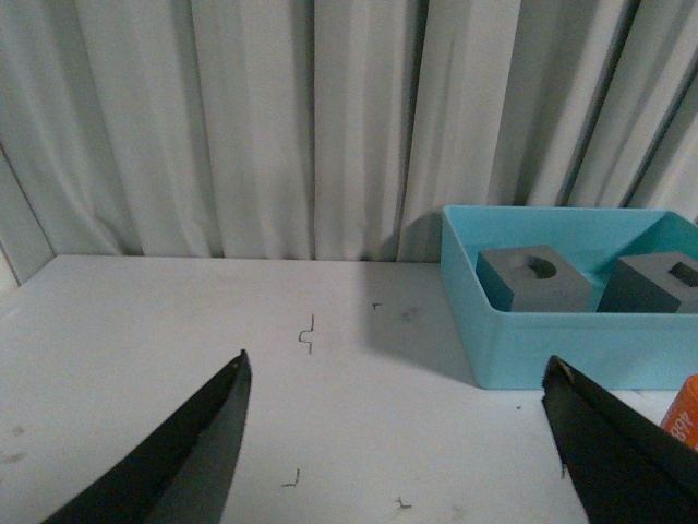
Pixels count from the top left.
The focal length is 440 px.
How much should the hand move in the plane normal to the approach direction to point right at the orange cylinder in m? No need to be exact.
right: 0.26, then down: 0.21
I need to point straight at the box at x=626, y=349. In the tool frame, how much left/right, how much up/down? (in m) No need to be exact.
right: 0.25, then down: 0.20
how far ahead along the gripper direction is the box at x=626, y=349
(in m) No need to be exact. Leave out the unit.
0.23
